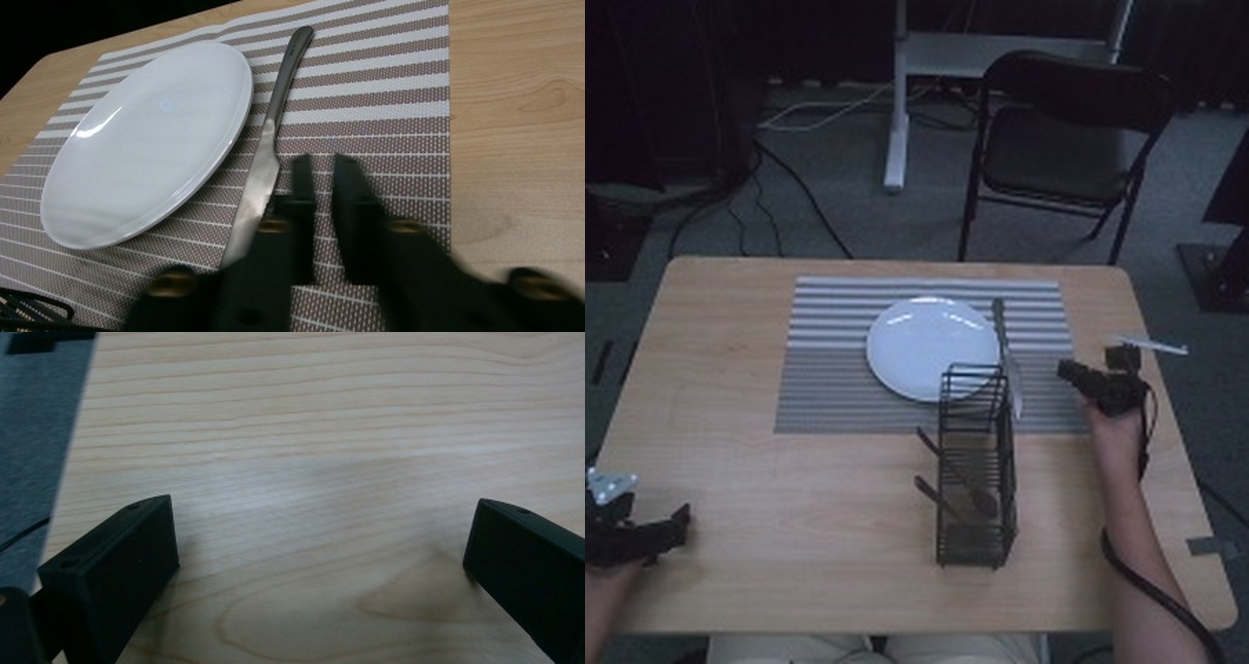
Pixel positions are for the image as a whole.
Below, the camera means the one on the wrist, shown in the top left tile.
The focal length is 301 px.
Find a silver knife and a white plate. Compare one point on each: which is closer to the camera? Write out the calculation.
Silver knife: at (265, 153), depth ≈ 19.4 cm
White plate: at (147, 139), depth ≈ 25.4 cm
Depths: 19.4 < 25.4
Answer: silver knife
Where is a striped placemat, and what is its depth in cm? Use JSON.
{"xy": [386, 90], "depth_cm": 18.8}
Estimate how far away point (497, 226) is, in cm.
12.5
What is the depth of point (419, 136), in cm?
16.2
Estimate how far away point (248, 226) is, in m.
0.167
